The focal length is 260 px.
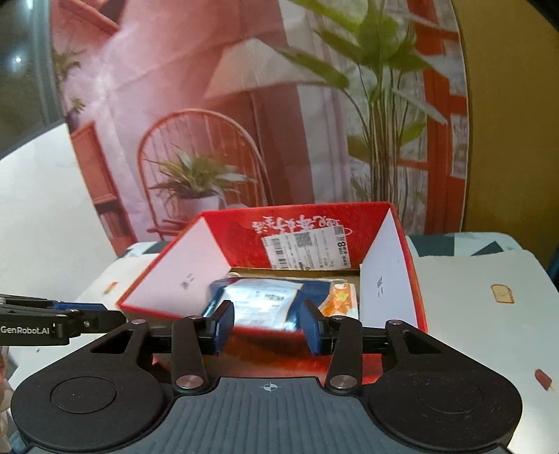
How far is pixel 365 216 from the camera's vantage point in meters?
0.35

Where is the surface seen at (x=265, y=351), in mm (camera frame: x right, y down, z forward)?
(-2, 90, 207)

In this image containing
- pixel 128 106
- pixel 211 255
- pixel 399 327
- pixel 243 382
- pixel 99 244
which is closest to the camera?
pixel 243 382

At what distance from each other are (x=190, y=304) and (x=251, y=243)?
0.462ft

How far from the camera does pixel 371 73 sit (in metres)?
0.43

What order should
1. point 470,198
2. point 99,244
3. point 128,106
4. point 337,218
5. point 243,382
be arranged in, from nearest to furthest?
1. point 243,382
2. point 337,218
3. point 470,198
4. point 128,106
5. point 99,244

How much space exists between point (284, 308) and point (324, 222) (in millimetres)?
147

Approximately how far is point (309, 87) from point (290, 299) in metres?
0.45

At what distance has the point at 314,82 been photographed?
1.561 feet

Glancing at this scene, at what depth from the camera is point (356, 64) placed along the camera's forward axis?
0.43 m

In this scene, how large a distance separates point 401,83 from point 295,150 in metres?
0.29

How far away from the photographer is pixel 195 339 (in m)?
0.08

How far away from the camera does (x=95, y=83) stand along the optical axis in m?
0.58

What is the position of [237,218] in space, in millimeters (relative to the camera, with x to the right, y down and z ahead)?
(-49, -41, 416)

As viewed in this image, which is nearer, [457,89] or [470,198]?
[457,89]

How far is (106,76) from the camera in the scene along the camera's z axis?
56.3cm

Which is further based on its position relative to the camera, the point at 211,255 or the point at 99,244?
the point at 99,244

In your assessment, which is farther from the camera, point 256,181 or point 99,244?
point 99,244

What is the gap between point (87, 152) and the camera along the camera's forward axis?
0.73m

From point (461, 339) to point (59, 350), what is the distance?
677 millimetres

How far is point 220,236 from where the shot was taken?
1.455 feet

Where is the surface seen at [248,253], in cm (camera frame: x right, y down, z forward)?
(-3.4, 1.6, 44.4)

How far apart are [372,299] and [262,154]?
1.464ft
